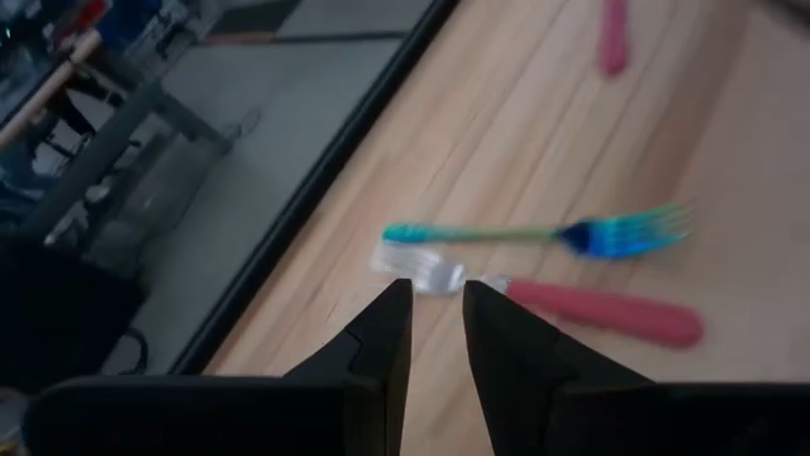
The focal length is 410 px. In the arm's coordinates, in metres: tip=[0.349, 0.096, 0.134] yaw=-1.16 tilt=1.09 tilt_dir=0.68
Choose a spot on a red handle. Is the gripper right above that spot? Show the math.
Red handle: at (648, 318)
Going straight down, the gripper lands at: (556, 424)
Error right in the image ≈ 0.057 m
Error up in the image ≈ 0.041 m
Image right, in the arm's axes = (cos(yaw), sin(yaw)) = (cos(-1.16), sin(-1.16)) = (0.399, -0.917)
Image up, in the arm's axes = (-sin(yaw), cos(yaw)) = (0.917, 0.399)
Move = error right × image right + error up × image up = 0.057 × (0.399, -0.917) + 0.041 × (0.917, 0.399) = (0.060, -0.036) m
New position = tip + move = (0.349, 0.096) + (0.060, -0.036) = (0.409, 0.060) m
Distance to move = √(0.060² + (-0.036)²) = 0.070 m
Lined up (within 0.02 m)? 0.070 ≥ 0.02, so no
